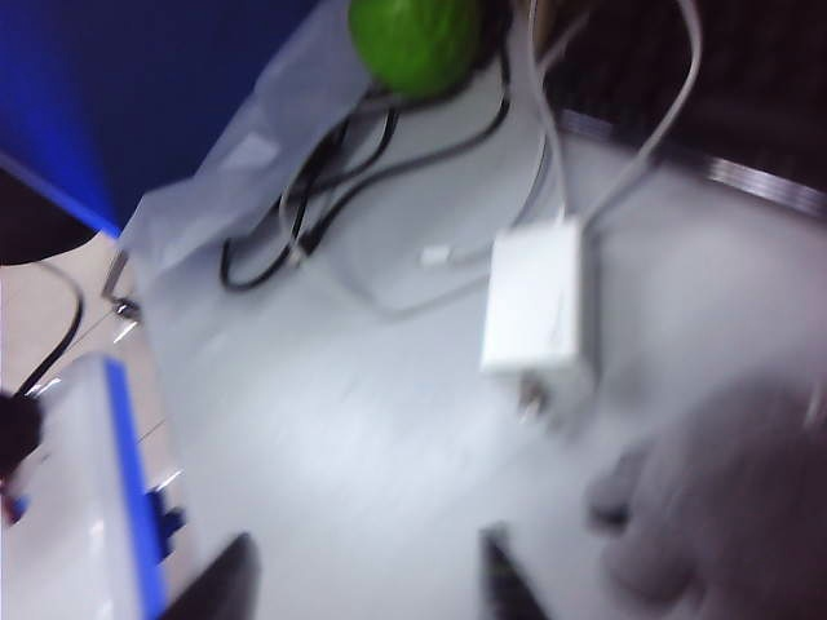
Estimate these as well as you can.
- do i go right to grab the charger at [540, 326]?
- Yep.
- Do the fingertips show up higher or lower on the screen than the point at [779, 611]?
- In the frame, the fingertips appear higher than the point at [779, 611].
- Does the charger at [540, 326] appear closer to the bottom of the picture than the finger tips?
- Nope.
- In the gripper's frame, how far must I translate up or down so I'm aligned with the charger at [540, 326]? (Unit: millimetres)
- Move 52 mm down.
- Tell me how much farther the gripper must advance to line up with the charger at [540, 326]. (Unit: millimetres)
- 143 mm along the approach axis.
